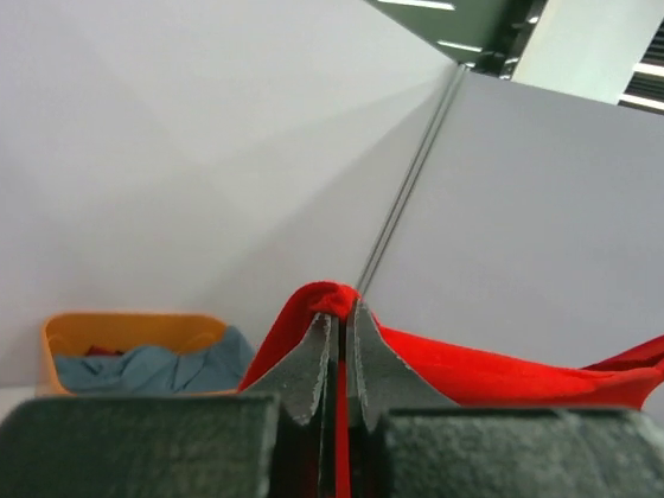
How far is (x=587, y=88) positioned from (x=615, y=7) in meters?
0.31

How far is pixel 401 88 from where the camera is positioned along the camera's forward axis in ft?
3.64

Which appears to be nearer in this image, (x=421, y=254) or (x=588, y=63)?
(x=421, y=254)

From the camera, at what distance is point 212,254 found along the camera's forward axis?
1028 millimetres

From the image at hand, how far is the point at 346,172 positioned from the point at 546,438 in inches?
44.13

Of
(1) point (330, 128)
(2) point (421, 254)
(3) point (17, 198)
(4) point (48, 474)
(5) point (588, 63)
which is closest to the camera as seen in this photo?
(4) point (48, 474)

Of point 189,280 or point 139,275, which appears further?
point 189,280

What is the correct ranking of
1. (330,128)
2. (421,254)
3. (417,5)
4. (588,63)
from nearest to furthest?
(330,128) < (421,254) < (417,5) < (588,63)

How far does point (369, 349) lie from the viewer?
102 mm

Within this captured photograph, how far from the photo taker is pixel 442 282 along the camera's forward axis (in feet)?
3.73

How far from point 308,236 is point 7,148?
24.77 inches

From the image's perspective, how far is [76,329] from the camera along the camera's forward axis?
3.023 ft

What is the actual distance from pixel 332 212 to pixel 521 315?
19.83 inches

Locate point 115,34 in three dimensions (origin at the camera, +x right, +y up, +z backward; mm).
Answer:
(-343, 339, -746)

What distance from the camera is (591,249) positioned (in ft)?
2.95

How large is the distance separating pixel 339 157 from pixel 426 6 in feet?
2.69

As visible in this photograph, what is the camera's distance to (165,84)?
0.82m

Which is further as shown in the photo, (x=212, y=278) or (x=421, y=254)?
(x=421, y=254)

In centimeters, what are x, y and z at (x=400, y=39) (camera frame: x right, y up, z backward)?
(15.5, 47.3, -104.5)

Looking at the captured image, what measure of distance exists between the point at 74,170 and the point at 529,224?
2.937 feet

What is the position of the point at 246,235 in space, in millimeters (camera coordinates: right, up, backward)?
(-192, 30, -1053)

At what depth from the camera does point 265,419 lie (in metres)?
0.03

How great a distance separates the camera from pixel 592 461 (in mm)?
30
